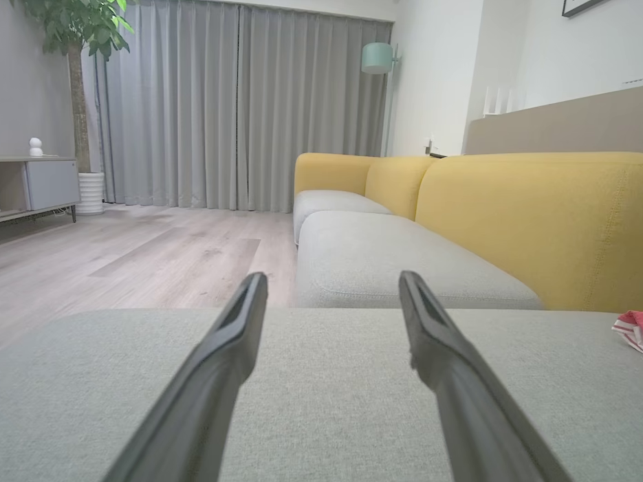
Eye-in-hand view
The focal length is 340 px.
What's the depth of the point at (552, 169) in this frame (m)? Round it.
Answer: 0.9
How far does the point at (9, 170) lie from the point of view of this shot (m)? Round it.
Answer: 2.1
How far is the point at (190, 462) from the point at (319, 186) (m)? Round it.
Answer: 2.9
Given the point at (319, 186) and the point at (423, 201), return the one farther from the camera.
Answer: point at (319, 186)
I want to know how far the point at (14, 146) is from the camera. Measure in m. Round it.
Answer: 2.4
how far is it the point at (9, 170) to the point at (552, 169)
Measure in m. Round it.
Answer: 2.8
